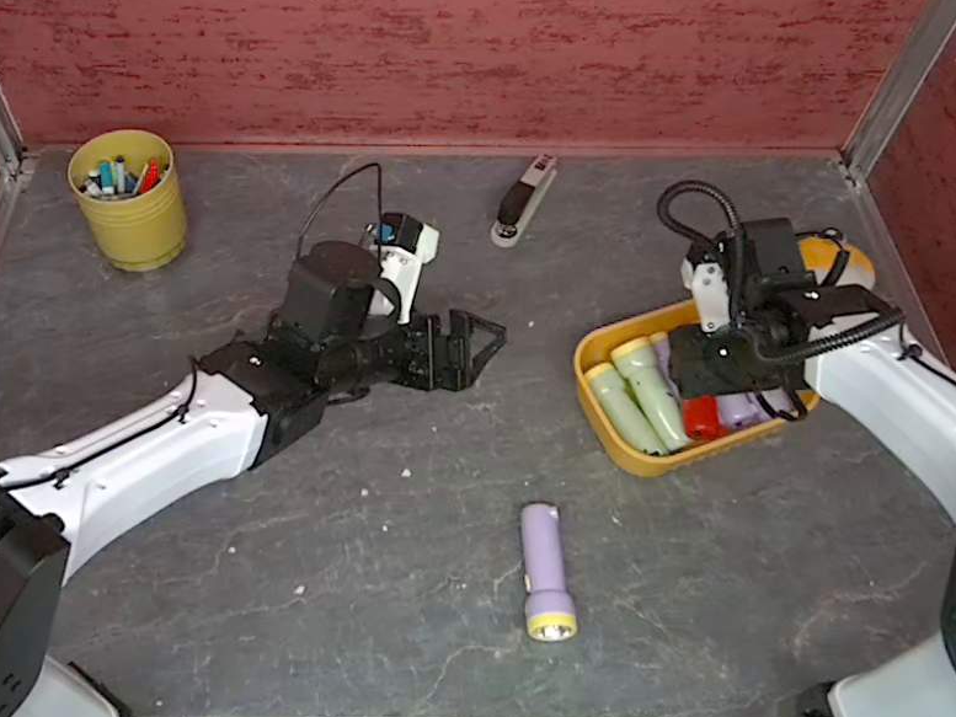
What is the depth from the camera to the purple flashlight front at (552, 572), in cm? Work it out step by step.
Real size: about 12.4 cm
Edge pixels: (552, 504), (552, 641)
Size in the image = 641 - 504 = 137 px
Focal length: about 890 px
Depth = focal length * real size / size in the image = 890 * 12.4 / 137 = 80.6 cm
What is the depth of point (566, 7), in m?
1.075
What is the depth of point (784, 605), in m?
0.859
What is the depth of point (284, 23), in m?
1.096
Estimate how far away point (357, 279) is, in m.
0.656
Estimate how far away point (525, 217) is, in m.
1.151
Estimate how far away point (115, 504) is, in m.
0.500
